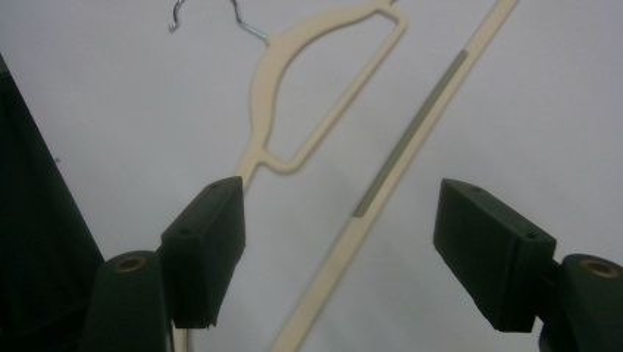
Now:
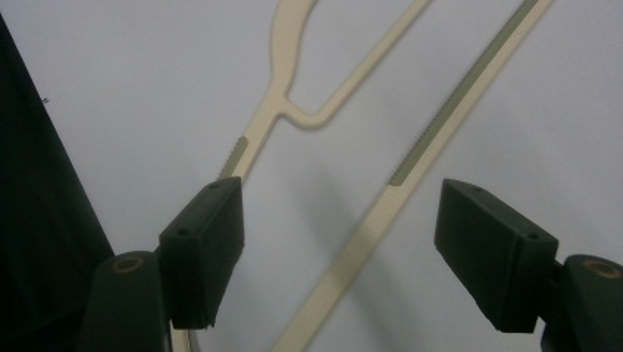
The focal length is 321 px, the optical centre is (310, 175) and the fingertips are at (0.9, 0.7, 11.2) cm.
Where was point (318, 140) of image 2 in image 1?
[293, 182]
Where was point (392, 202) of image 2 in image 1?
[356, 231]
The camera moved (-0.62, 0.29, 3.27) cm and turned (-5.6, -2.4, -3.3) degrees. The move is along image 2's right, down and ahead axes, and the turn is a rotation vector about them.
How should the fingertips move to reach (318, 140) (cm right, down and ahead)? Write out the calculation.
Match in image 1: (293, 182)
Lens distortion: small
Corrected for the turn = (293, 182) rotated by (5.6, 2.4, 3.3) degrees = (307, 150)
Disparity in x = 307 − 318 = -11 px
Pixels from centre = 307 − 310 = -3 px
Depth = (focal length × move right − pixels from centre × move ahead) ÷ disparity = (321 × (-0.62) − (-3) × 3.27) ÷ (-11) = (-199.02 − (-9.81)) ÷ (-11) = -189.21 ÷ (-11) = 17.2 cm
Right of the camera = (x − centre x) × depth ÷ focal length = (318 − 310) × 17.2 ÷ 321 = 0.4 cm
Down from the camera = (y − centre y) × depth ÷ focal length = (140 − 175) × 17.2 ÷ 321 = -1.9 cm
Offset = (right, down, depth) − fingertips = (0.4, -1.9, 17.2) − (0.9, 0.7, 11.2) = (-0.5, -2.6, 6.0) cm
Between the fingers? no
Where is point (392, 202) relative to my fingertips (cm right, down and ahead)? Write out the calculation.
Match in image 1: (356, 231)
Lens distortion: small
Corrected for the turn = (356, 231) rotated by (5.6, 2.4, 3.3) degrees = (367, 202)
Disparity in x = 367 − 392 = -25 px
Pixels from centre = 367 − 310 = 57 px
Depth = (focal length × move right − pixels from centre × move ahead) ÷ disparity = (321 × (-0.62) − 57 × 3.27) ÷ (-25) = (-199.02 − 186.39) ÷ (-25) = -385.41 ÷ (-25) = 15.4 cm
Right of the camera = (x − centre x) × depth ÷ focal length = (392 − 310) × 15.4 ÷ 321 = 3.9 cm
Down from the camera = (y − centre y) × depth ÷ focal length = (202 − 175) × 15.4 ÷ 321 = 1.3 cm
Offset = (right, down, depth) − fingertips = (3.9, 1.3, 15.4) − (0.9, 0.7, 11.2) = (3.0, 0.6, 4.2) cm
Between the fingers? no
